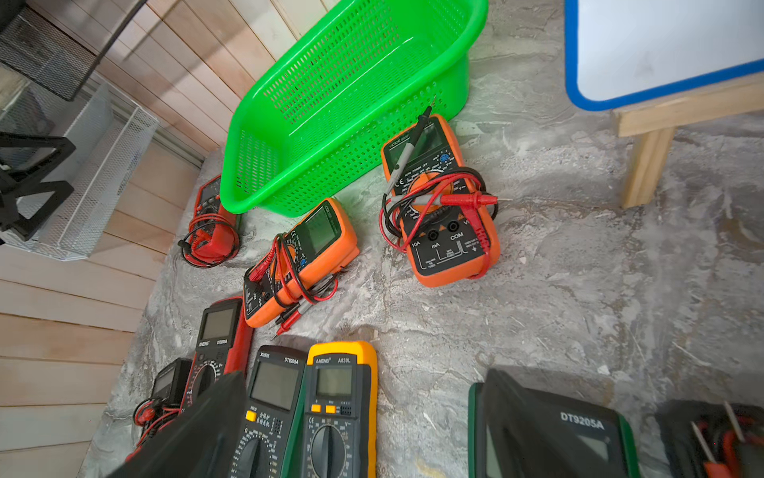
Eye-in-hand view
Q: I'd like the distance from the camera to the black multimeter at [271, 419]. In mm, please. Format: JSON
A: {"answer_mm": 274}
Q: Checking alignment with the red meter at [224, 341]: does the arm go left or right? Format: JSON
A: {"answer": "left"}
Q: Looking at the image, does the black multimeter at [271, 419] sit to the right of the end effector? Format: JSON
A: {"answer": false}
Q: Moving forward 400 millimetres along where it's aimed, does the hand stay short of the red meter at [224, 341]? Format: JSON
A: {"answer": false}
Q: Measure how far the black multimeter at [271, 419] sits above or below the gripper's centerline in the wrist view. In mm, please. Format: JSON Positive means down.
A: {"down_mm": 192}
